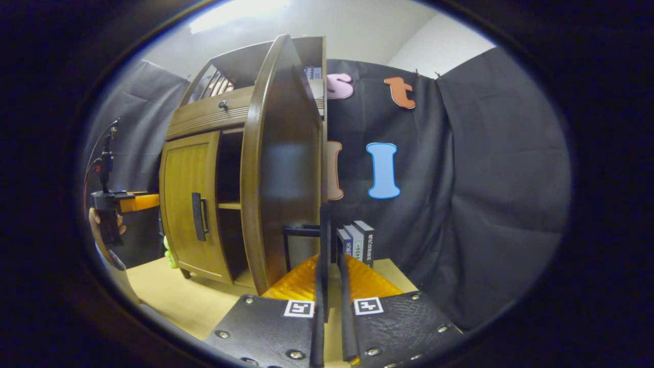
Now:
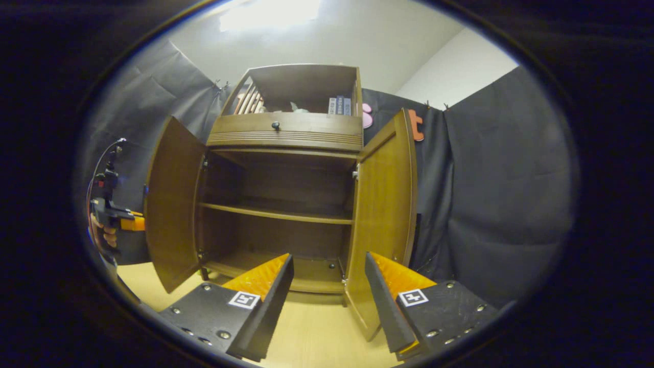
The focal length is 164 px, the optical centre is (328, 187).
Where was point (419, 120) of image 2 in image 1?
[408, 88]
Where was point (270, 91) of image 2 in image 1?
[237, 75]
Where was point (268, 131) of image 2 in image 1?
[218, 112]
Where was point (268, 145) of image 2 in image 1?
[219, 127]
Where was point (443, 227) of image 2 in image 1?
[446, 205]
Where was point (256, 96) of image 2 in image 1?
[225, 83]
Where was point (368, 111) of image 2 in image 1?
[347, 81]
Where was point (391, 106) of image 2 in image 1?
[374, 74]
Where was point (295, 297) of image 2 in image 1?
hidden
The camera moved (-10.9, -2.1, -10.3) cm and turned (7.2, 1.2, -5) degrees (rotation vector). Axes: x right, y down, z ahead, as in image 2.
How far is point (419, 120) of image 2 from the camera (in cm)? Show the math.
Match in image 1: (408, 88)
Lens distortion: too large to triangulate
Estimated depth ≈ 93.3 cm
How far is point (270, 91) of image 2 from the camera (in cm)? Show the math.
Match in image 1: (237, 75)
Lens distortion: too large to triangulate
Estimated depth ≈ 74.9 cm
